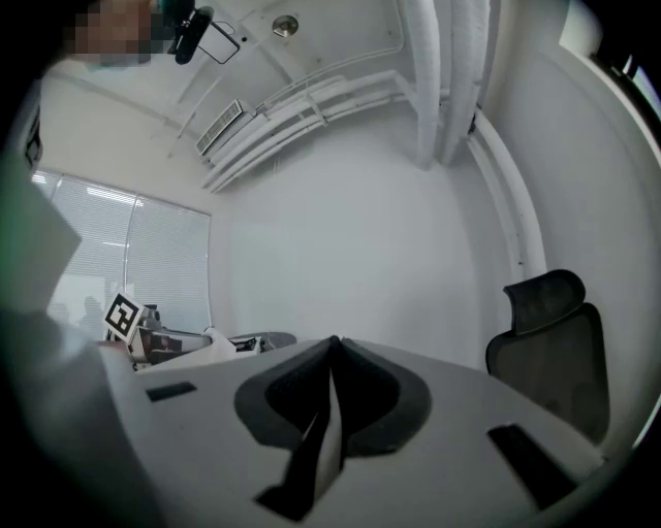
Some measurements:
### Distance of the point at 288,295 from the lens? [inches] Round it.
About 63 in.

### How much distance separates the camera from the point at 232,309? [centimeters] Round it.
The point at 232,309 sits about 199 cm away.

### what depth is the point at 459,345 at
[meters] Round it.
The camera is 0.94 m from the point at 459,345.

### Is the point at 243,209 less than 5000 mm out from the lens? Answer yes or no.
yes

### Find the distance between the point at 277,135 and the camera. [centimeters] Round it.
Looks like 144 cm.

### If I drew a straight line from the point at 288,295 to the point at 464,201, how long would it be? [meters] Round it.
Somewhere around 1.87 m.

